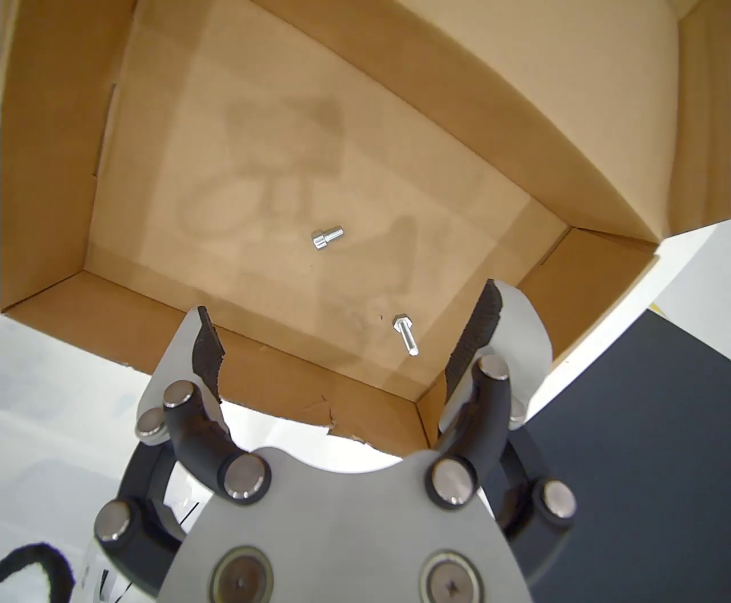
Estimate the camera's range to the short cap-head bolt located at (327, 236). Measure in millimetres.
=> 192 mm
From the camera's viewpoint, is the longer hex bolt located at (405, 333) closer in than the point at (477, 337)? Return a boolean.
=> False
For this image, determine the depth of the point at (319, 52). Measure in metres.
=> 0.149 m
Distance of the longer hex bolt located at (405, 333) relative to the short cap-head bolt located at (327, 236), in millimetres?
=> 96 mm
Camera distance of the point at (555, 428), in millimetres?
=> 321 mm
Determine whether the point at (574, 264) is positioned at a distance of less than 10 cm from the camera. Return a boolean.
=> False
